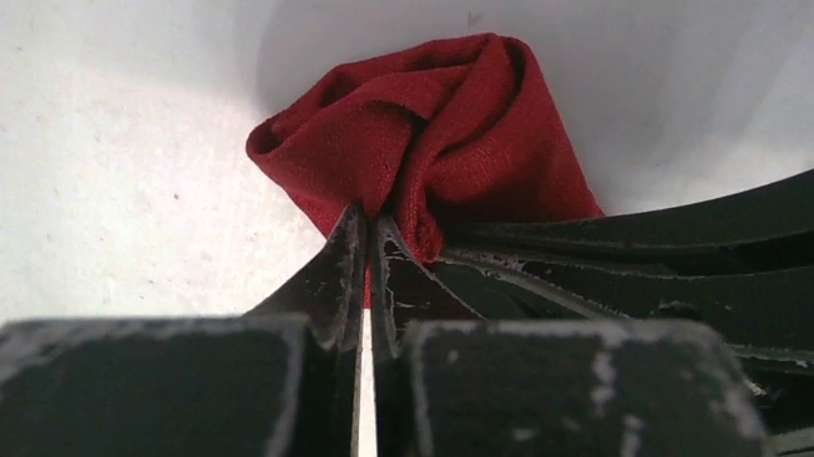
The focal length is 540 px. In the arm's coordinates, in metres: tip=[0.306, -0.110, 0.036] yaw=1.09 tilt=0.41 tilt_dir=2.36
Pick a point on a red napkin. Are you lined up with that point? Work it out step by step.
Red napkin: pixel (423, 136)
Spot straight below the gripper: (360, 176)
Error right in the image ≈ 0.014 m
Error up in the image ≈ 0.025 m
Image right, in the arm's axes = (cos(yaw), sin(yaw)) = (cos(1.09), sin(1.09)) = (0.462, 0.887)
Image up, in the arm's axes = (-sin(yaw), cos(yaw)) = (-0.887, 0.462)
Move = error right · image right + error up · image up = 0.014 · (0.462, 0.887) + 0.025 · (-0.887, 0.462) = (-0.016, 0.024) m
Target = tip + move = (0.306, -0.110) + (-0.016, 0.024) = (0.290, -0.086) m
Length of the move = √((-0.016)² + 0.024²) = 0.029 m
Lined up (within 0.02 m)? 0.029 ≥ 0.02, so no
